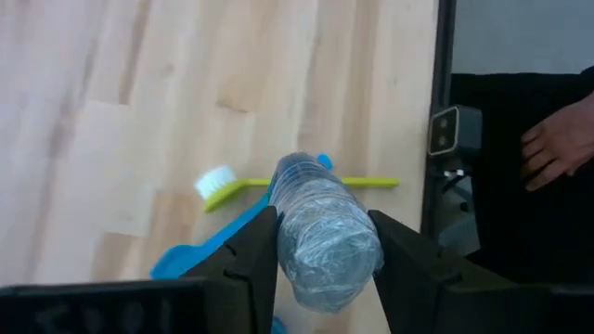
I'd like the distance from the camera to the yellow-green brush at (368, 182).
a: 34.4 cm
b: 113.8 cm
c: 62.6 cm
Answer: a: 34.4 cm
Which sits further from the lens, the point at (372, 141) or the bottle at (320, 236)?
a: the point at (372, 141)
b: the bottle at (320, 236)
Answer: a: the point at (372, 141)
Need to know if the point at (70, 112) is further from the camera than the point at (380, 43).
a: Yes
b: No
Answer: b: No
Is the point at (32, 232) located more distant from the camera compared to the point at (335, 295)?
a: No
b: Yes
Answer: b: Yes
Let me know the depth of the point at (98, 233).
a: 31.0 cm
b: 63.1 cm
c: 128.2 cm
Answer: a: 31.0 cm
